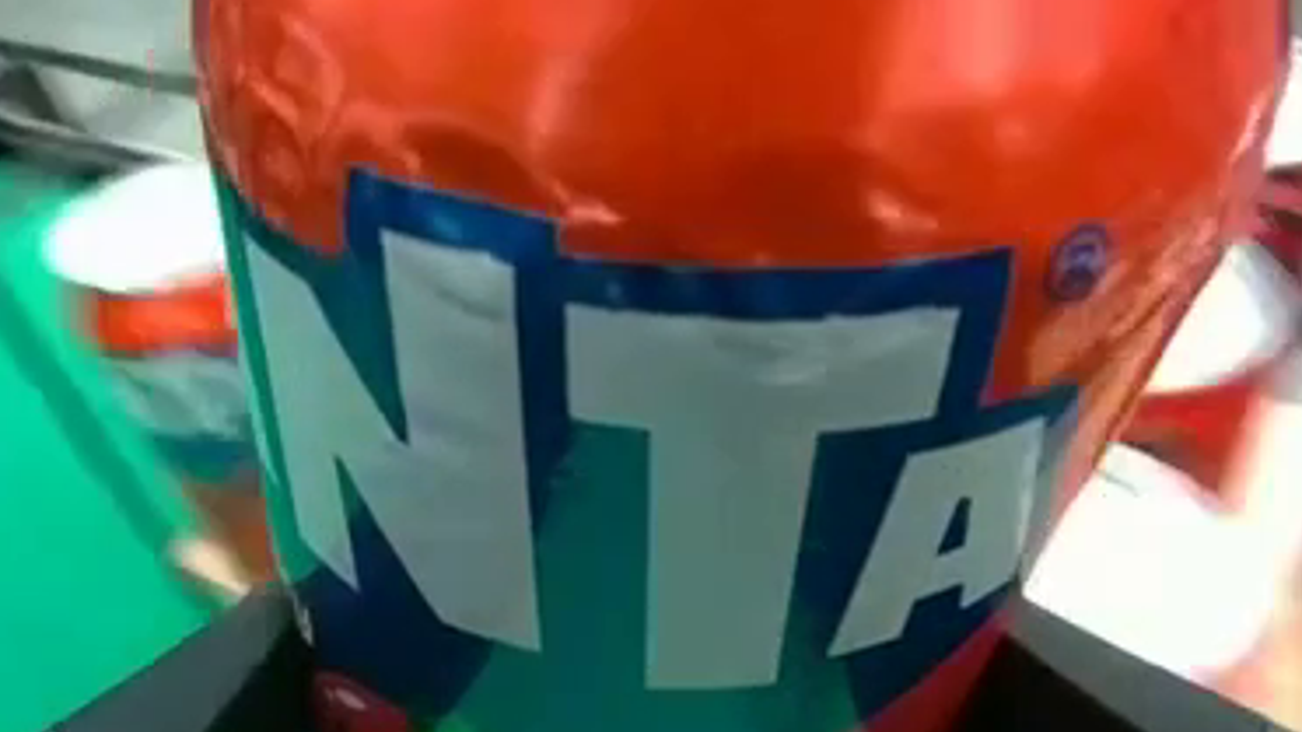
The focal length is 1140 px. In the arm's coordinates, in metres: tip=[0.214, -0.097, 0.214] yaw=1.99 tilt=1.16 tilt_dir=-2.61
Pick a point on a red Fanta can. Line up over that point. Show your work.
Red Fanta can: pixel (740, 351)
Going straight down, the gripper lands: below the image
Error right in the image ≈ 0.013 m
Error up in the image ≈ -0.021 m, ignoring height (the point only appears above the landing spot because of the viewpoint)
Image right, in the arm's axes = (cos(yaw), sin(yaw)) = (cos(1.99), sin(1.99)) = (-0.407, 0.913)
Image up, in the arm's axes = (-sin(yaw), cos(yaw)) = (-0.913, -0.407)
Move = error right · image right + error up · image up = 0.013 · (-0.407, 0.913) + (-0.021) · (-0.913, -0.407) = (0.014, 0.020) m
New position = tip + move = (0.214, -0.097) + (0.014, 0.020) = (0.228, -0.077) m
Length of the move = √(0.014² + 0.020²) = 0.024 m
Lined up before moving (within 0.02 m)? 0.024 ≥ 0.02, so no
